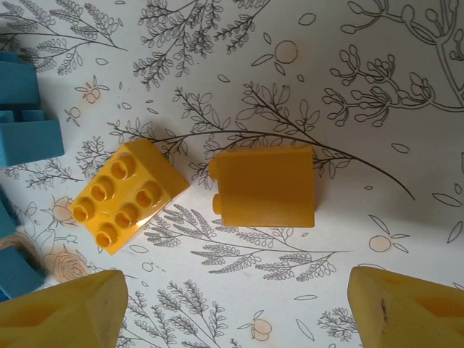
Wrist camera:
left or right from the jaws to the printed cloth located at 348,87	right
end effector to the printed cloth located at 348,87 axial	4.4 centimetres
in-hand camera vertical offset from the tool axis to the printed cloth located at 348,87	up by 5.6 centimetres
